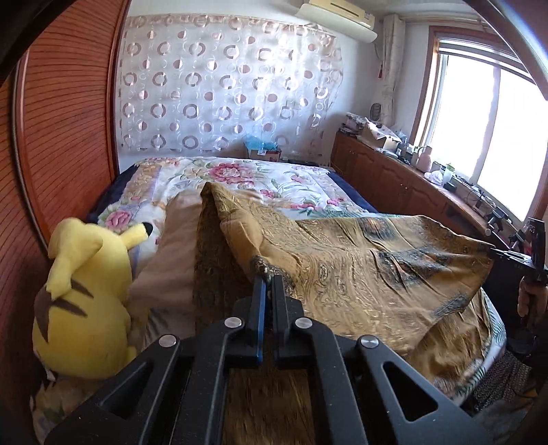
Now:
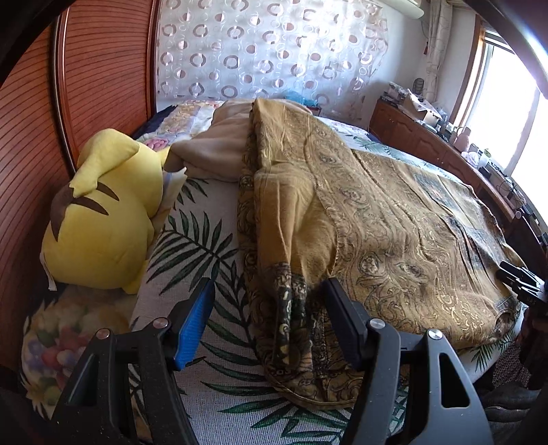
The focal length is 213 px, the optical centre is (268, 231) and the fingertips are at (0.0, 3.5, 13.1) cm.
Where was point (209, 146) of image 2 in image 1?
[161, 286]
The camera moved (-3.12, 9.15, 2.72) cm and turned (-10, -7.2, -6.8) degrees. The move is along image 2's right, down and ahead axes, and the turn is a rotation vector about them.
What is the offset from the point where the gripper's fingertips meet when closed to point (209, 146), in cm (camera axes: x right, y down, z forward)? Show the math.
In image 1: (161, 286)
Lens distortion: too large to triangulate
Depth ≈ 18.7 cm
Right of the camera ≈ -5.7 cm
Down from the camera ≈ -8.1 cm
Offset = (right, down, depth) - fingertips = (-5.7, -8.1, 18.7) - (0.0, 3.5, 13.1) = (-5.7, -11.6, 5.6) cm
Is that point where the fingertips would close? no
